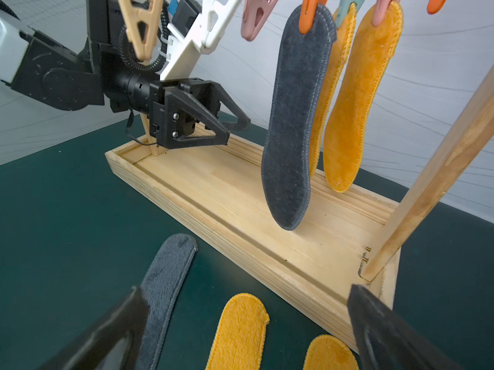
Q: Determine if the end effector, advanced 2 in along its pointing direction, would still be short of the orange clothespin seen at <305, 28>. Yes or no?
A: Yes.
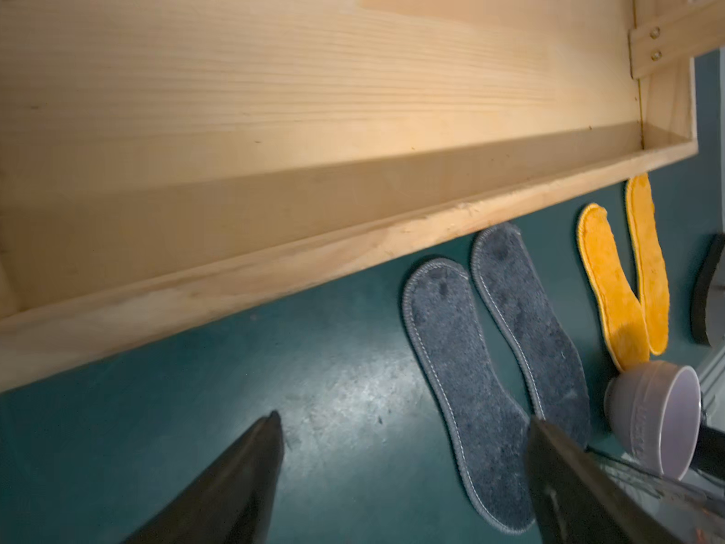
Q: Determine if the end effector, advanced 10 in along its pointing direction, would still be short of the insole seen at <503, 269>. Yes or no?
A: No.
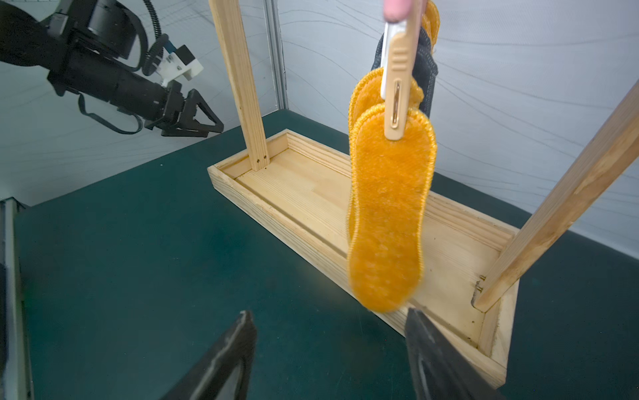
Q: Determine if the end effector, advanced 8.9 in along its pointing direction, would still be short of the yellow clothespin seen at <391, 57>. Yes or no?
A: No.
